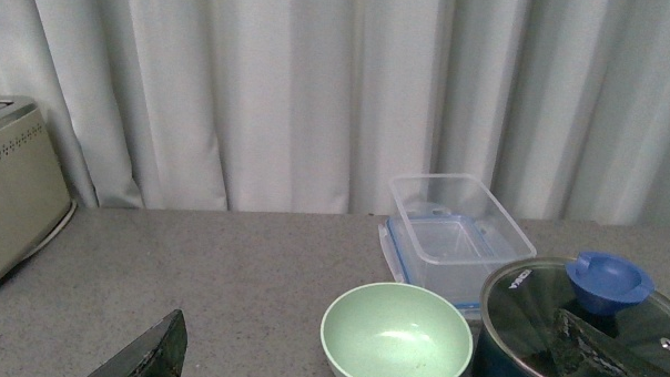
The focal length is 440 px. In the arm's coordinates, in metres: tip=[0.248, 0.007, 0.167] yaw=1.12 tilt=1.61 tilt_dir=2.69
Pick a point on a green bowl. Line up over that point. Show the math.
Green bowl: at (397, 343)
Where the gripper would land: below the picture
Offset right in the picture ≈ 0.058 m
Offset up in the picture ≈ 0.255 m
Picture right, in the arm's axes = (cos(yaw), sin(yaw)) = (cos(1.12), sin(1.12)) = (0.436, 0.900)
Picture up, in the arm's axes = (-sin(yaw), cos(yaw)) = (-0.900, 0.436)
Move = offset right × picture right + offset up × picture up = 0.058 × (0.436, 0.900) + 0.255 × (-0.900, 0.436) = (-0.204, 0.163) m
Goal = tip + move = (0.248, 0.007) + (-0.204, 0.163) = (0.044, 0.170) m
Length of the move = √((-0.204)² + 0.163²) = 0.261 m
Lined up to begin with (within 0.02 m)? 0.261 ≥ 0.02, so no
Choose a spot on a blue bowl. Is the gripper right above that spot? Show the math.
Blue bowl: at (609, 283)
Where the gripper would land: below the picture
Offset right in the picture ≈ 0.203 m
Offset up in the picture ≈ 0.194 m
Picture right, in the arm's axes = (cos(yaw), sin(yaw)) = (cos(1.12), sin(1.12)) = (0.436, 0.900)
Picture up, in the arm's axes = (-sin(yaw), cos(yaw)) = (-0.900, 0.436)
Move = offset right × picture right + offset up × picture up = 0.203 × (0.436, 0.900) + 0.194 × (-0.900, 0.436) = (-0.086, 0.267) m
Goal = tip + move = (0.248, 0.007) + (-0.086, 0.267) = (0.162, 0.274) m
Length of the move = √((-0.086)² + 0.267²) = 0.281 m
Lined up (within 0.02 m)? 0.281 ≥ 0.02, so no
